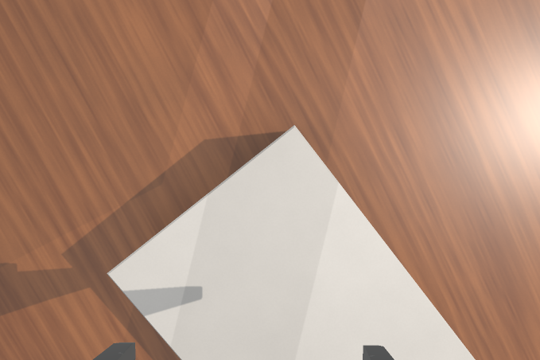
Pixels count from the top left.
What is the projected distance from the fingertips to the box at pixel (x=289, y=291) along the approach direction?
(1) 3 inches (2) 5 inches (3) 8 inches
(1) 3 inches
How far should the end effector advance along its axis to be level with pixel (x=35, y=119)?
(1) 5 inches (2) 3 inches
(1) 5 inches
Which way, and how far, should the hand shift sideways to be centered on pixel (x=35, y=119)?
(1) left: 6 inches (2) right: 6 inches
(1) left: 6 inches
Which way, up or down in the wrist camera picture, should the jaws move so they point straight at pixel (x=35, y=119)?
(1) down (2) up
(2) up
From this vantage point, how far off is pixel (x=266, y=40)?
(1) 9 inches (2) 6 inches
(1) 9 inches
